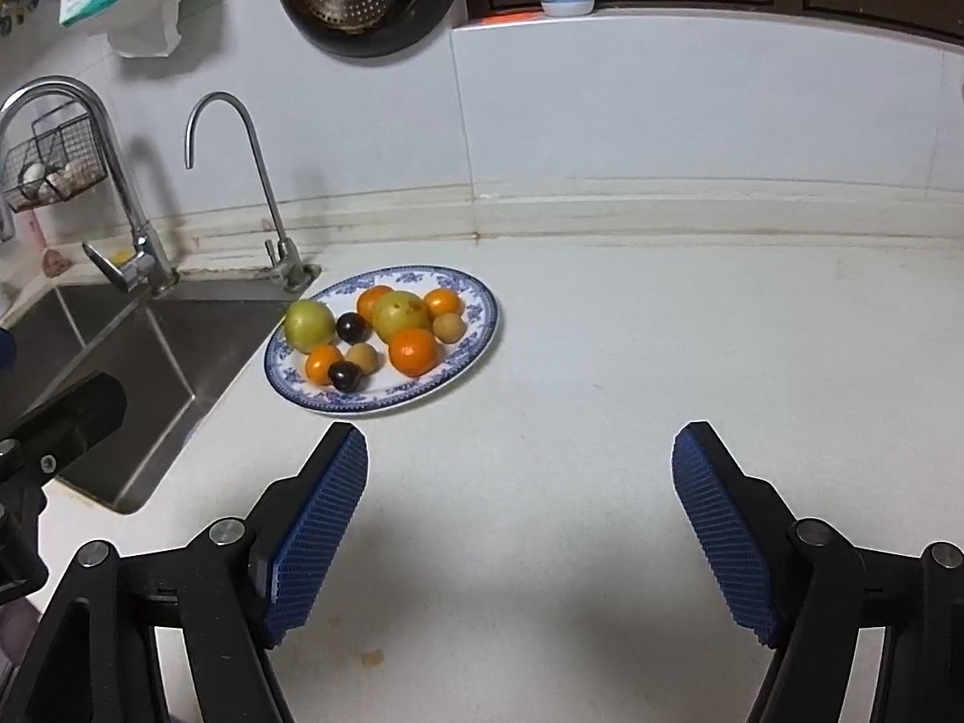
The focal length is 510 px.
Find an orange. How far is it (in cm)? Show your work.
Pixel: (413, 352)
Endpoints: (392, 365), (434, 337)
Size in pixels = sqrt((434 - 392)^2 + (365 - 337)^2) = 50 px
True size ≈ 4.0 cm
Depth = focal length * true size / size in pixels = 510 * 4.0 / 50 = 40.8 cm
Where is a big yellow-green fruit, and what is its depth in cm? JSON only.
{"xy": [399, 311], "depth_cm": 41.1}
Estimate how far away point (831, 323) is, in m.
0.40
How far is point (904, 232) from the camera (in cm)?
50.9
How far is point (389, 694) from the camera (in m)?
0.19
